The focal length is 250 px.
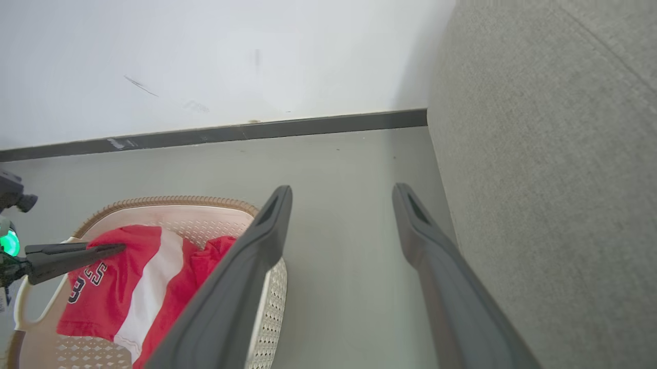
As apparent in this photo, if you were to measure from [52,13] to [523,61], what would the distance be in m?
0.62

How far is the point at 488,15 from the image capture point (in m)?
0.20

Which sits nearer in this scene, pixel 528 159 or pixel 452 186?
pixel 528 159

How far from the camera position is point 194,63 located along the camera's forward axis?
43.6 centimetres

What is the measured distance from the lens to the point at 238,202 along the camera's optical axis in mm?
306

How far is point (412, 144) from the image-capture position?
509 mm

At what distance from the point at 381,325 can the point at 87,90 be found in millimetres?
696

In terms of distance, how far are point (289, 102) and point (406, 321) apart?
42.0 cm

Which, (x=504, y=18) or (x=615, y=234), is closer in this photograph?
(x=615, y=234)

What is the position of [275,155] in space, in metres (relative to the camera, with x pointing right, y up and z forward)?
(-0.114, 0.058, 0.552)

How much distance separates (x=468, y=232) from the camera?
0.771 ft

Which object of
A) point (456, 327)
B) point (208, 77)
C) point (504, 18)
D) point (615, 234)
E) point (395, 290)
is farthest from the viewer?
point (208, 77)

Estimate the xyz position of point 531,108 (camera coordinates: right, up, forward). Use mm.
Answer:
(123, 44, 152)

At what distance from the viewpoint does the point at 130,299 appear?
0.29 meters

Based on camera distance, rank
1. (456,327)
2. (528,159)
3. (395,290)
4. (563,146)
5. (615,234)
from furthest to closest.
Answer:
(395,290) → (528,159) → (563,146) → (615,234) → (456,327)

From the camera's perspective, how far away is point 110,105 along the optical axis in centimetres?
52.8

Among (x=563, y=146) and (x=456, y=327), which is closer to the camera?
(x=456, y=327)

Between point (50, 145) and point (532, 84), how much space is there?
1.02 meters

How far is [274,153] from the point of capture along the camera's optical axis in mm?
556

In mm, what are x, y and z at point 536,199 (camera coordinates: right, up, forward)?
(119, -10, 144)

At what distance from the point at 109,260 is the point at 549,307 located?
16.18 inches

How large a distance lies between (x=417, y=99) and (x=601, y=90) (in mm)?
377

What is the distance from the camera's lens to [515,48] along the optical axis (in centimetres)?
17.1
